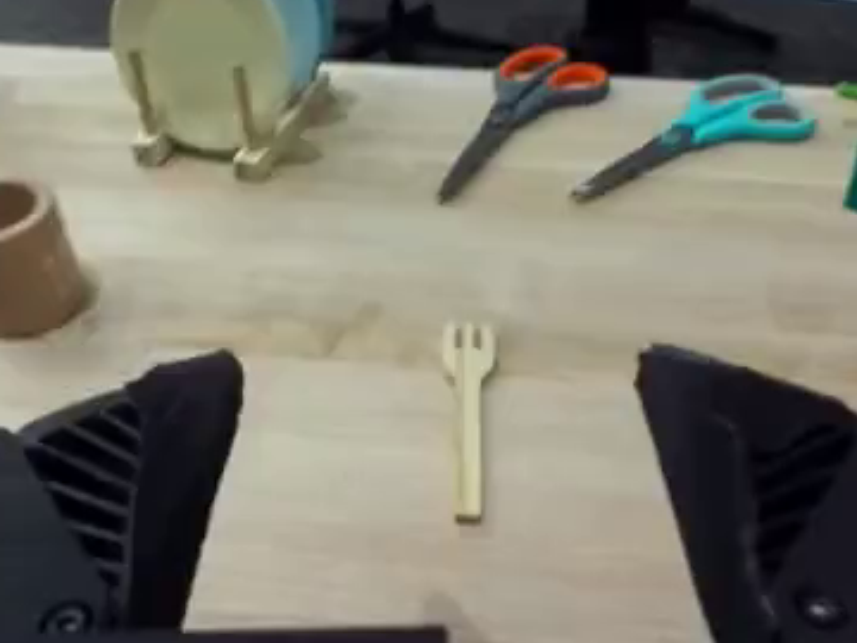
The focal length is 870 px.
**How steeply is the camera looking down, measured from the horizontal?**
42 deg

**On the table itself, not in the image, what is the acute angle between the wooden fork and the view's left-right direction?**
83 deg

